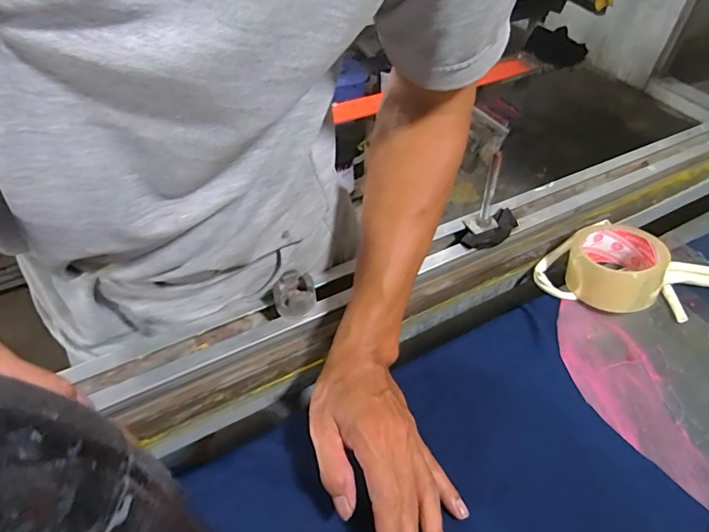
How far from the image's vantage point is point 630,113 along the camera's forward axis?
184.5 cm

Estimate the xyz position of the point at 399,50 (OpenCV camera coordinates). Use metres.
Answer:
(0.029, -0.135, 0.284)

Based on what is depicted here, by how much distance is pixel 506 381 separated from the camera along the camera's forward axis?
0.401m

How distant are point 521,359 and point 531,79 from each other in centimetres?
171.7

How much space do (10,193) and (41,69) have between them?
71mm

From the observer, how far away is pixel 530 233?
52.4 centimetres

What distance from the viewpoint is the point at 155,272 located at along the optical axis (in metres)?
0.359

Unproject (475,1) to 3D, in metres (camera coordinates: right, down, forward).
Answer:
(0.067, -0.145, 0.244)

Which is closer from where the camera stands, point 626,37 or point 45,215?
point 45,215

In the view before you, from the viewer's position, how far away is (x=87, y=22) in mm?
200

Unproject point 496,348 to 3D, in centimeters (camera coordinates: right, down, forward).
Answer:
(13.6, 7.8, 42.0)

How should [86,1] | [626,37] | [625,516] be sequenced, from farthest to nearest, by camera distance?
[626,37]
[625,516]
[86,1]

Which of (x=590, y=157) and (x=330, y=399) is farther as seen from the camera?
(x=590, y=157)

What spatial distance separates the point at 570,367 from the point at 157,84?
0.402 meters

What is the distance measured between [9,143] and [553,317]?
17.39 inches

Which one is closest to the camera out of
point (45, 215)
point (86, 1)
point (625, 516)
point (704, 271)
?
point (86, 1)

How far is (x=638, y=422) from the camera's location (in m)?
0.378

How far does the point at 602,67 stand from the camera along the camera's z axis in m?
2.068

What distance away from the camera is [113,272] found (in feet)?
1.165

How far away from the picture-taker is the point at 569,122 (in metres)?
1.677

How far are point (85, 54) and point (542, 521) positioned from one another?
40.1cm

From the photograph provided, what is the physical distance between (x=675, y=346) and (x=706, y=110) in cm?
220.8

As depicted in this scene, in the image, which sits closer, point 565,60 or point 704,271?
point 704,271
